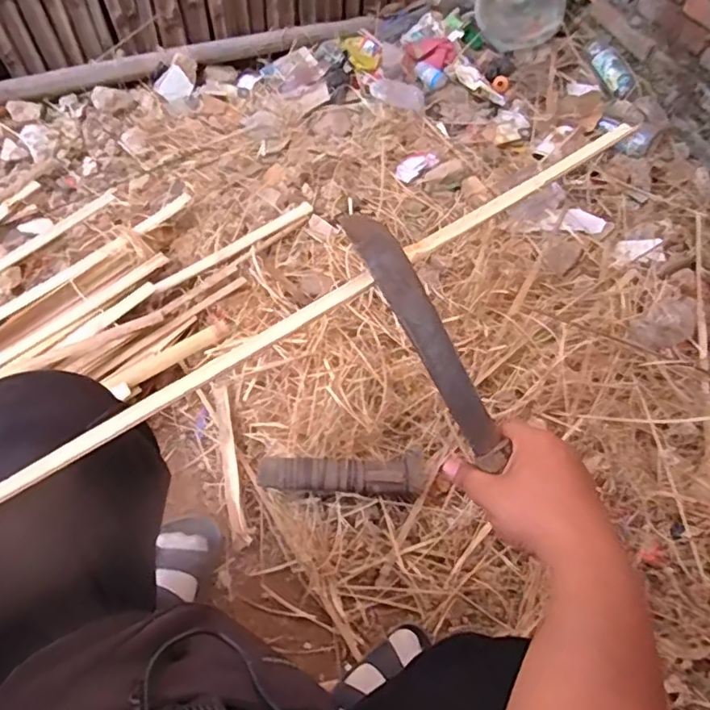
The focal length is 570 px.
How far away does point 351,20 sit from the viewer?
54.04 inches

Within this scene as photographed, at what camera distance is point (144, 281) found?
3.189ft

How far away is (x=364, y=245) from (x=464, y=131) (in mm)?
910

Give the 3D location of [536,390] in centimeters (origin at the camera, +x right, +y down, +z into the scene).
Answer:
(27.9, 5.4, 88.4)

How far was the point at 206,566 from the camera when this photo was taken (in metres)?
0.751

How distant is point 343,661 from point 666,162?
3.729 feet

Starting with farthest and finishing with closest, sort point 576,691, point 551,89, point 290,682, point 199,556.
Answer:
point 551,89, point 199,556, point 290,682, point 576,691

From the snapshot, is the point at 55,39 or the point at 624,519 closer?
the point at 624,519

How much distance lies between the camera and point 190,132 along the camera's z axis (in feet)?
3.853

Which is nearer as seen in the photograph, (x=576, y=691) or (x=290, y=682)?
(x=576, y=691)

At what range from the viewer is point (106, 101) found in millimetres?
1165

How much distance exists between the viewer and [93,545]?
0.443 metres

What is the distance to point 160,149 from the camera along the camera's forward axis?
3.792ft

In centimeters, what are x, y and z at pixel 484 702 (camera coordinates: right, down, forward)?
(8.9, 23.8, 39.3)

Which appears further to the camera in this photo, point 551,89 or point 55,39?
point 551,89

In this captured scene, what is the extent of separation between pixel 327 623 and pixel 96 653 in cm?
46.9

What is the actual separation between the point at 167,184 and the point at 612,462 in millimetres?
924

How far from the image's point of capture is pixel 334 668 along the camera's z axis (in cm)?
74.3

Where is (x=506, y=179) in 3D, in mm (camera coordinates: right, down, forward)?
(289, -335, 1097)

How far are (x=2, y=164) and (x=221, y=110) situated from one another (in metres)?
0.436

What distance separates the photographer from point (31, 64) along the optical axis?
115.0 cm

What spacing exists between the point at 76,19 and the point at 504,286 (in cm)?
97.8

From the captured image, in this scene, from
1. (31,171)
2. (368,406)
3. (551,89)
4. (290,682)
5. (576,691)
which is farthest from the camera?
(551,89)
